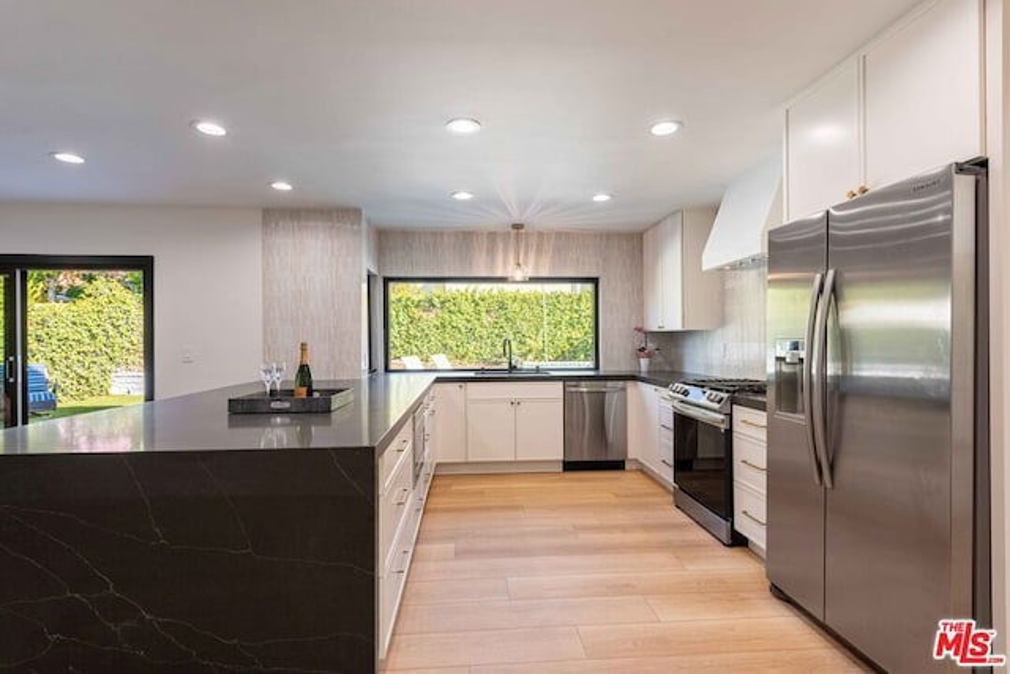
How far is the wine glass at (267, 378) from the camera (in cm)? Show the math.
Edge pixels: (266, 364), (269, 396)
True span ≈ 15.4 cm
Span in pixels = √((269 − 266)² + (396 − 364)²) = 32 px
Focal length ≈ 520 px
Depth = focal length × true span / span in pixels = 520 × 15.4 / 32 = 250.2 cm
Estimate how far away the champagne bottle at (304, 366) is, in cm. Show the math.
Edge pixels: (303, 341), (303, 397)
True span ≈ 26.8 cm
Span in pixels = 397 − 341 = 56 px
Depth = focal length × true span / span in pixels = 520 × 26.8 / 56 = 248.9 cm
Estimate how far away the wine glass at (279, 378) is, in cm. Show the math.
Edge pixels: (278, 361), (278, 394)
True span ≈ 15.7 cm
Span in pixels = 394 − 361 = 33 px
Depth = focal length × true span / span in pixels = 520 × 15.7 / 33 = 247.4 cm
